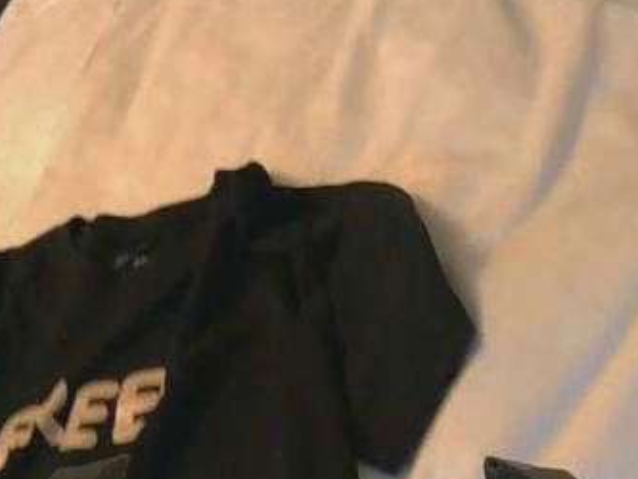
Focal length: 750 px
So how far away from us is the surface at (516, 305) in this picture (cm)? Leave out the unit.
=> 41.3
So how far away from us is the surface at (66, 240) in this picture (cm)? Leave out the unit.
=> 64.8
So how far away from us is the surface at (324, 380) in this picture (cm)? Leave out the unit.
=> 42.2
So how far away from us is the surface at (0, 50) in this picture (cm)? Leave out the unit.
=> 130.6
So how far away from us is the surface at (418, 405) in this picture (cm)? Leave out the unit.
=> 38.9
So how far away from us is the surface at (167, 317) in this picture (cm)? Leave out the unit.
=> 53.4
